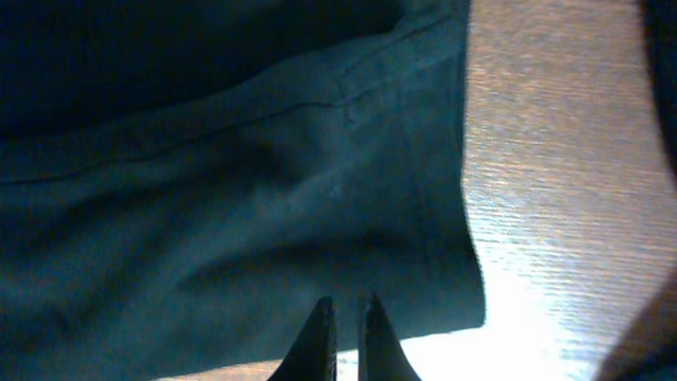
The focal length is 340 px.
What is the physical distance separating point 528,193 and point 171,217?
15.3 cm

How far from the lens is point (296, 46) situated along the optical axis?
0.438 feet

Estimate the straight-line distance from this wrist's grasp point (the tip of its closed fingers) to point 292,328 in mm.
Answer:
67

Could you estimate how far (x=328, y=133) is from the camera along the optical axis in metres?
0.138

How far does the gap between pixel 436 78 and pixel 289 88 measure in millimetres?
58

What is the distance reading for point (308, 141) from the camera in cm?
13.8

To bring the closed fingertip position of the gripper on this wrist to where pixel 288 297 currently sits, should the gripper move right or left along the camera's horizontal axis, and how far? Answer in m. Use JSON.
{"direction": "left", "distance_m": 0.020}

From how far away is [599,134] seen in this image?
0.474 ft

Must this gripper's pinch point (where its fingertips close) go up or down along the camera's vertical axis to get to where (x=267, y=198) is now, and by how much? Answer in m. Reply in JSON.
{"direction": "up", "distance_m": 0.031}

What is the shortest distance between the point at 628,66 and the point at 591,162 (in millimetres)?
40

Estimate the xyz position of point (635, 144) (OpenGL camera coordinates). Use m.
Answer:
(0.128, 0.019, -0.146)

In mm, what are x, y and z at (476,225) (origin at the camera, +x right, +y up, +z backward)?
(63, -16, -152)

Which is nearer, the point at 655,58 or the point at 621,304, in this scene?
the point at 655,58

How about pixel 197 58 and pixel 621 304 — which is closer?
pixel 197 58

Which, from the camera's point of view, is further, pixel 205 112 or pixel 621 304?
pixel 621 304

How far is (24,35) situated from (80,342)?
5.06 inches

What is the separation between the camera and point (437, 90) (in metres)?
0.136

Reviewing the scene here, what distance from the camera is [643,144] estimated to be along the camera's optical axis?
146 millimetres

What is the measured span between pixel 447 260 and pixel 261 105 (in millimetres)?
103

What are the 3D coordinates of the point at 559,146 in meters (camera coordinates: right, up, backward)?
(0.095, 0.018, -0.145)

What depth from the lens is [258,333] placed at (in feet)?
0.498

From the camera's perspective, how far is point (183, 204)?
0.469ft

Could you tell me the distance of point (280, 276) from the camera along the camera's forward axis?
0.149 meters

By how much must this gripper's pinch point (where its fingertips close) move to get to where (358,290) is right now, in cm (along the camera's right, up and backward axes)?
(1.0, -1.0, -5.6)

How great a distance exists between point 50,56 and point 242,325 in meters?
0.135
